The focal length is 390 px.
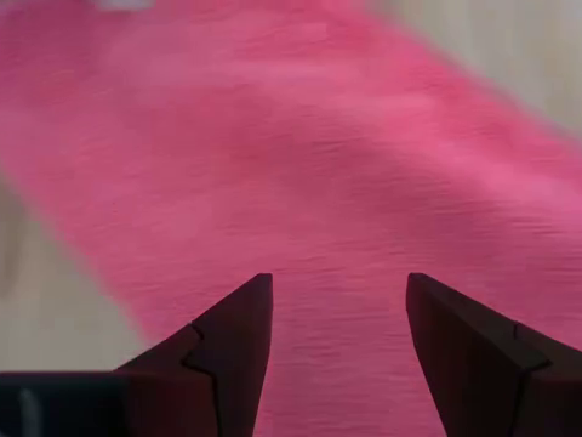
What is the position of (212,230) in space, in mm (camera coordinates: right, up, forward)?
(-30, -4, 152)

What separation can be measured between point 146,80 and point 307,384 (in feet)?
0.465

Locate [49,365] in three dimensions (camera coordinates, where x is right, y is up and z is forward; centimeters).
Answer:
(-8.9, -5.4, 14.8)

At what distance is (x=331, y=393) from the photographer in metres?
0.130

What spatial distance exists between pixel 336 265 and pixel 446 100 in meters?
0.079

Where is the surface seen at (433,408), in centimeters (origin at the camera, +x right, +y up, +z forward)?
(4.6, -6.1, 12.4)

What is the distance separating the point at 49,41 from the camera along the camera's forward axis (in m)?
0.186

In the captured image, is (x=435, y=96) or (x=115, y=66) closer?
(x=435, y=96)

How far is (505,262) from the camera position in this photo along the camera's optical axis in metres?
0.130

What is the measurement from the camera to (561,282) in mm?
125

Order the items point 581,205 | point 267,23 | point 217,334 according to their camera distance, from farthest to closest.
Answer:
point 267,23 → point 581,205 → point 217,334

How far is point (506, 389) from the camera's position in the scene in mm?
62

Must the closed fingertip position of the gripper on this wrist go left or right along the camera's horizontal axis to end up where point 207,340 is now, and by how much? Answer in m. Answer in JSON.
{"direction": "left", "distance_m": 0.030}

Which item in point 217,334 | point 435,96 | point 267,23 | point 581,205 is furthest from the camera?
point 267,23

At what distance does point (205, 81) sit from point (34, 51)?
0.280ft

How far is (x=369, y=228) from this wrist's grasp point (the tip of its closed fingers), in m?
0.038

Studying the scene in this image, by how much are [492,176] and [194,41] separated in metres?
0.137

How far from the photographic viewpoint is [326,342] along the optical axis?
13.5cm

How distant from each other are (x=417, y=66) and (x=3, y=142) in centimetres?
18.2

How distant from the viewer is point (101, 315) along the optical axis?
5.92 inches

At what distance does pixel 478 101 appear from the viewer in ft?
0.492

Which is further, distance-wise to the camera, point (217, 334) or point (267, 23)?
point (267, 23)

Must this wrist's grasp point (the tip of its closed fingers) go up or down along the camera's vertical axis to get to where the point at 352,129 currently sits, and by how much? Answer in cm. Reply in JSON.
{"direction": "up", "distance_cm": 5.4}

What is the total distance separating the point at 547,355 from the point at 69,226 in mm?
166

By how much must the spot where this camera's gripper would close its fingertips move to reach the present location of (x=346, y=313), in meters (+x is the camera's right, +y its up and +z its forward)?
(0.003, -0.014, 0.027)

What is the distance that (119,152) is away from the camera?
16.8 centimetres

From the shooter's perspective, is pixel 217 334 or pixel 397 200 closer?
pixel 217 334
